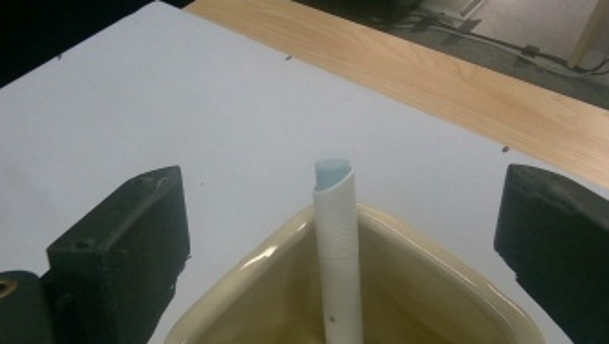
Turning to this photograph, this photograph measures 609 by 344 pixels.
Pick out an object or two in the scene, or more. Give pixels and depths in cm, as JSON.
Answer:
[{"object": "cream cup", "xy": [467, 322], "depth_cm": 11.6}, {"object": "slim white pen", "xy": [337, 280], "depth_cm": 11.9}]

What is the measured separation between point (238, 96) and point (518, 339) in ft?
0.927

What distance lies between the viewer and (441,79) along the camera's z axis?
358mm

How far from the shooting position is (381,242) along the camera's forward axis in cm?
12.5

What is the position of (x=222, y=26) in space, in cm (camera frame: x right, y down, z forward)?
(-8.2, -14.5, 40.5)

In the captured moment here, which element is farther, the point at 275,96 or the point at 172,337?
the point at 275,96

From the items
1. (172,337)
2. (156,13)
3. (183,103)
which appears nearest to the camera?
(172,337)

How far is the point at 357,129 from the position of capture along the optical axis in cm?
29.8

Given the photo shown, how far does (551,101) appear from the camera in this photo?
1.078 feet

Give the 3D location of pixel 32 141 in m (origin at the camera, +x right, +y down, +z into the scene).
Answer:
(-0.218, -0.024, 0.323)

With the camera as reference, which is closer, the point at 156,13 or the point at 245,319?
the point at 245,319

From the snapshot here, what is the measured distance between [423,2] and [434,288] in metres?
1.804

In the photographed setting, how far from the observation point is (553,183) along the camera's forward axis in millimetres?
85

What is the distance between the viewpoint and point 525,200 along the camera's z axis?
3.42 inches

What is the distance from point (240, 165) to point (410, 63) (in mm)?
198

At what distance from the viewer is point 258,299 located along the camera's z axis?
0.412 ft

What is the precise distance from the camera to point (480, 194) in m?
0.250

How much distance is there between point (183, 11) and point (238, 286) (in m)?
0.391
